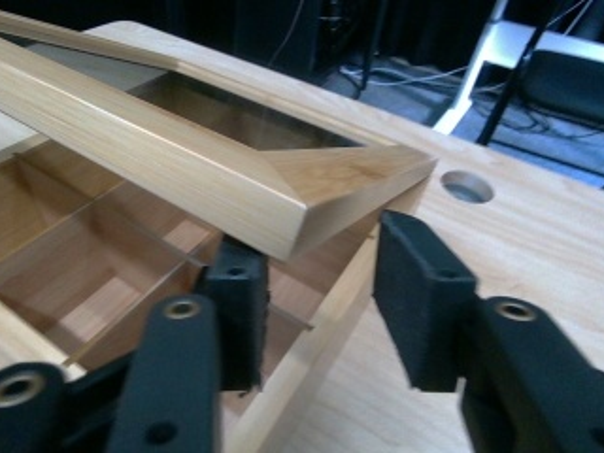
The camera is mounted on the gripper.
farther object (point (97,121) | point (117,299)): point (117,299)
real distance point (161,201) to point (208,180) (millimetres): 201
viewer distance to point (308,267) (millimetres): 277
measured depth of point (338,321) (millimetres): 185
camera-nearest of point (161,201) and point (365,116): point (161,201)
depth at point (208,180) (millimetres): 87
